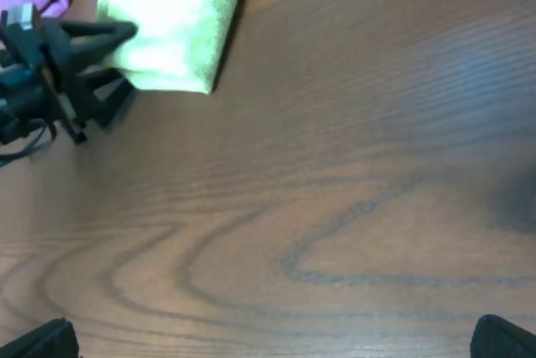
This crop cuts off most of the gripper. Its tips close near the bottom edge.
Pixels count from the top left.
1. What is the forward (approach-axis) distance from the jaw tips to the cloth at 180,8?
12.5 inches.
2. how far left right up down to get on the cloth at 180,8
Left 3.1 inches, then up 3.1 inches.
